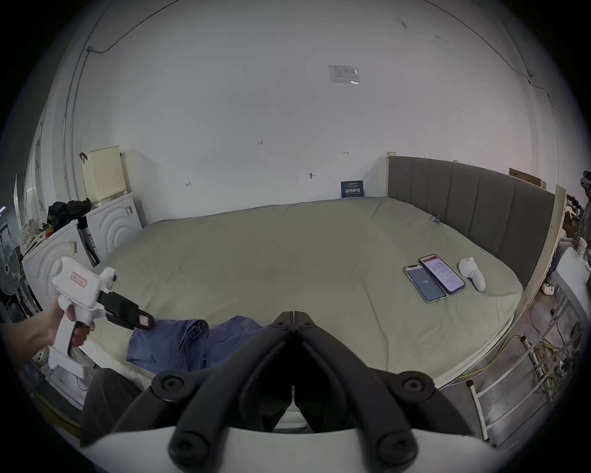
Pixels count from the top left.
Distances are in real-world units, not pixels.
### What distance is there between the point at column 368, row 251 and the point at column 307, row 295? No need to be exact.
Approximately 27 cm.

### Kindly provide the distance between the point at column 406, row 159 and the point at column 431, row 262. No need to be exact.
Somewhere around 75 cm.

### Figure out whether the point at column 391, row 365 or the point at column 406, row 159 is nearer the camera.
The point at column 391, row 365 is closer.

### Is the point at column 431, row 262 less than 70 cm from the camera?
Yep.

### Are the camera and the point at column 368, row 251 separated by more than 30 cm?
Yep.

